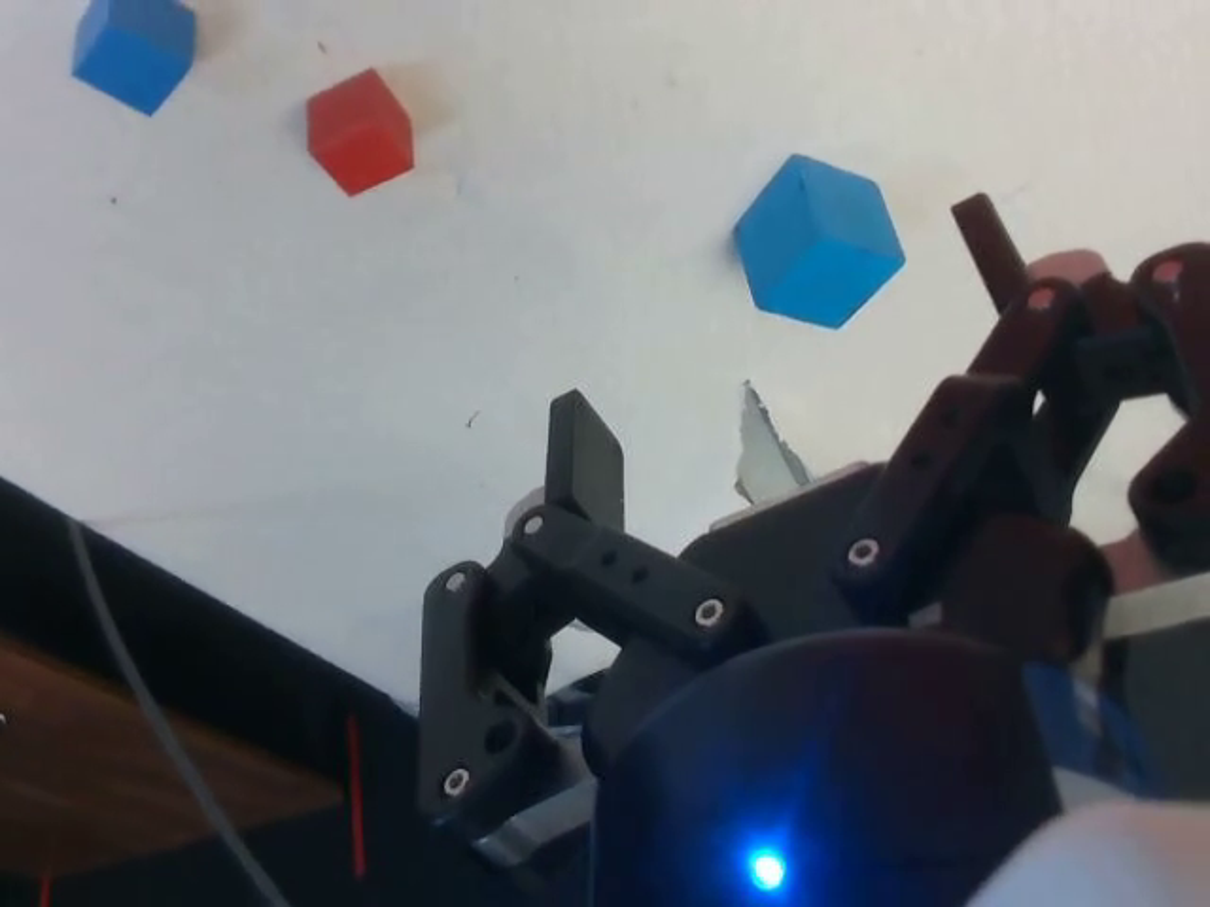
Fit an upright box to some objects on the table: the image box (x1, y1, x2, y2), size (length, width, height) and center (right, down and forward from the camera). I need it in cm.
1. red cube: [306, 68, 414, 197], [3.3, 2.5, 3.0], [-9.2, -12.4, 44.2] cm

